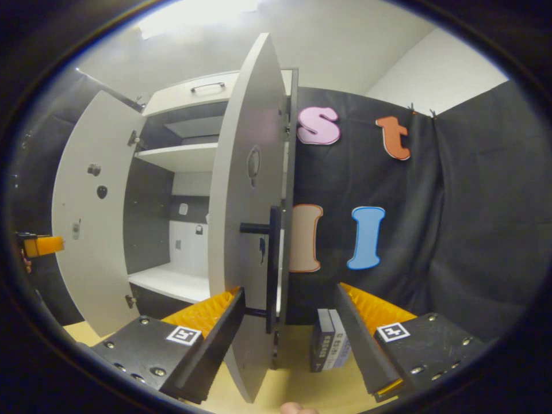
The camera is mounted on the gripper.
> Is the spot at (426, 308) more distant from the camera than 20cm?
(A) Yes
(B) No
A
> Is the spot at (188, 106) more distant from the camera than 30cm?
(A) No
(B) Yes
B
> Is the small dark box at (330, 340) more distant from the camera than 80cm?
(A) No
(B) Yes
A
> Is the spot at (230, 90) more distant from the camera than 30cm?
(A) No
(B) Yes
B
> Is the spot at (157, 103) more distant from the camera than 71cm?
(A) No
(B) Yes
A
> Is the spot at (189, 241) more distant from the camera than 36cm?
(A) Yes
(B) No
A
